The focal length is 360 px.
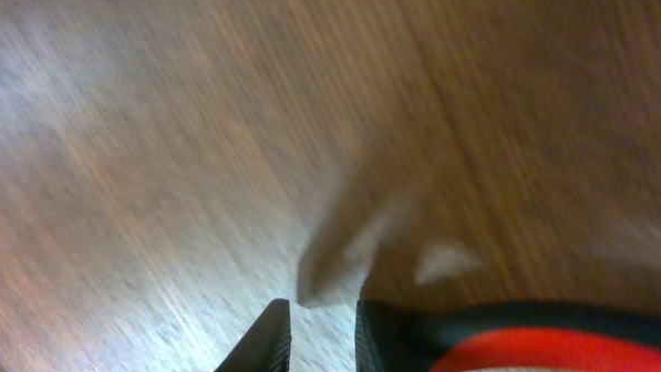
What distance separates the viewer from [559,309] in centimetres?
8.1

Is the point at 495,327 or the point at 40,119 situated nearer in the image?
the point at 495,327

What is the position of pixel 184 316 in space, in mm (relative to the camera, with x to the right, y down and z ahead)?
(-49, 44, 119)

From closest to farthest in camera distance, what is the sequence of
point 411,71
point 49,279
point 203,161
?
point 411,71
point 203,161
point 49,279

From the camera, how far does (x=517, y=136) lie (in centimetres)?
7.3

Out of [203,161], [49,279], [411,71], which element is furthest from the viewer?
[49,279]

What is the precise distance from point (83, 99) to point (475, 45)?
10.5cm

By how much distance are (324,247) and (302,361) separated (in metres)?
0.042

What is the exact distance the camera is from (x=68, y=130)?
0.352 ft

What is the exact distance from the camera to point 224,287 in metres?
0.110

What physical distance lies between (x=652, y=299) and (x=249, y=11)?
0.348ft

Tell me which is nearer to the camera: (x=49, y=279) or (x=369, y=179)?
(x=369, y=179)

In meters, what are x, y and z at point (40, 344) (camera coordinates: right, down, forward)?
(-0.127, 0.070, 0.152)

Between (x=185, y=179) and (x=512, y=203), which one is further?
(x=185, y=179)

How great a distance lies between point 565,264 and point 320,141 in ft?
0.198

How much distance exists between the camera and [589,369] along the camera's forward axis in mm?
79

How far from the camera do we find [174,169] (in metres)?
0.101

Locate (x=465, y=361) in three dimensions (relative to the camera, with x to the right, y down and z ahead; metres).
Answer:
(0.033, 0.042, 0.087)

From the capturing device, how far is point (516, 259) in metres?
0.082

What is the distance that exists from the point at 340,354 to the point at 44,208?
0.371 feet

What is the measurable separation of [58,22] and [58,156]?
4.1 cm

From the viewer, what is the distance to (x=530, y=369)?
0.088m

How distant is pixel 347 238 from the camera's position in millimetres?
92
